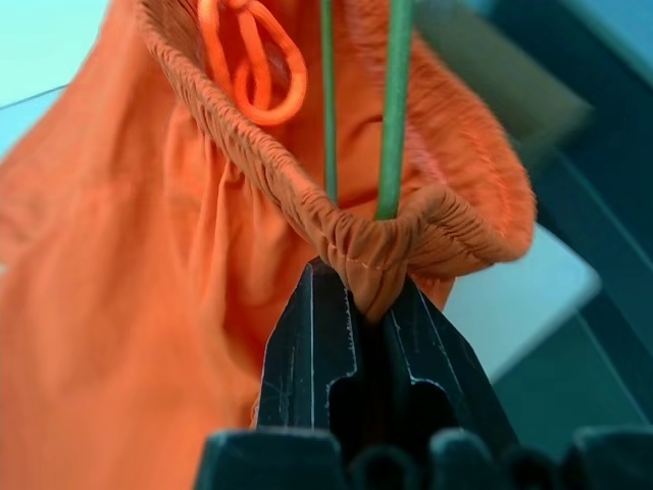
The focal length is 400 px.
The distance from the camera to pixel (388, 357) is 6.6 cm.
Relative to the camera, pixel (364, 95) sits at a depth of 16.6 cm.
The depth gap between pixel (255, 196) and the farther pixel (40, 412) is 6.5 cm.
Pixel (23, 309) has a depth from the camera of 19.1 cm.
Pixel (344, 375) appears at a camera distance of 5.9 cm.
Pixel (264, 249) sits 11.7 cm from the camera.
